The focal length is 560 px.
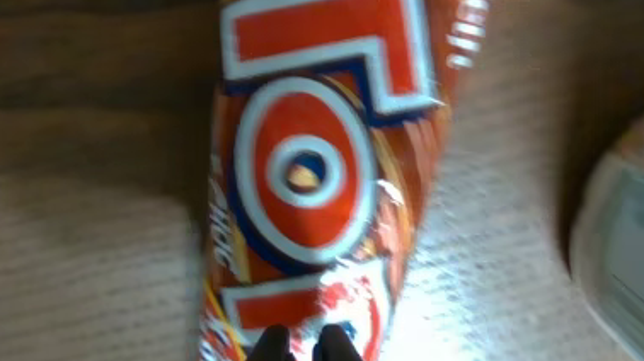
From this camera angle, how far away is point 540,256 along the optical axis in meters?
0.13

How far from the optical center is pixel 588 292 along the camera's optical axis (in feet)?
0.41

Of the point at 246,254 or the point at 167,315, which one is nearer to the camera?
the point at 246,254

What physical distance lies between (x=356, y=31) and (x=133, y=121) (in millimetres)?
47

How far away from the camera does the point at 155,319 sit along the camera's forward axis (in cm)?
12.3

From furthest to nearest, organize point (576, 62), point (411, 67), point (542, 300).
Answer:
point (542, 300)
point (576, 62)
point (411, 67)

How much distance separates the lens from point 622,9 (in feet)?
0.37

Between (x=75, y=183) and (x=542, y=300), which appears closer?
(x=75, y=183)

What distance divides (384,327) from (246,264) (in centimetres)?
3.0

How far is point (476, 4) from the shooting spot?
0.09m

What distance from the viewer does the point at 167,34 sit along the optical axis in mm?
102

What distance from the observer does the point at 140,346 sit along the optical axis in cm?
12.4

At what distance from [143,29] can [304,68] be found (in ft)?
0.11

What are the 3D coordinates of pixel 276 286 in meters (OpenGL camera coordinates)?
(-0.008, -0.019, -0.097)

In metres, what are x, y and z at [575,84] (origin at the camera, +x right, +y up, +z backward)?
(0.053, 0.020, -0.117)

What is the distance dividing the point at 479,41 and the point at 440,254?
0.05 meters

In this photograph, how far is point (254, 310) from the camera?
0.10 m

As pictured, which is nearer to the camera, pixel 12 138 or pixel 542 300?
pixel 12 138

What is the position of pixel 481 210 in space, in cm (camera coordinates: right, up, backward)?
(3.5, -0.7, -12.4)

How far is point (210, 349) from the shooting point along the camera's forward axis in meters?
0.11

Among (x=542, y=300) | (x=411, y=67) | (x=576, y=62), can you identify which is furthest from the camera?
(x=542, y=300)

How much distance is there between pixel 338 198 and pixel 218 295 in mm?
30

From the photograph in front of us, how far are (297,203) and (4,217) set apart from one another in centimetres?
6.2
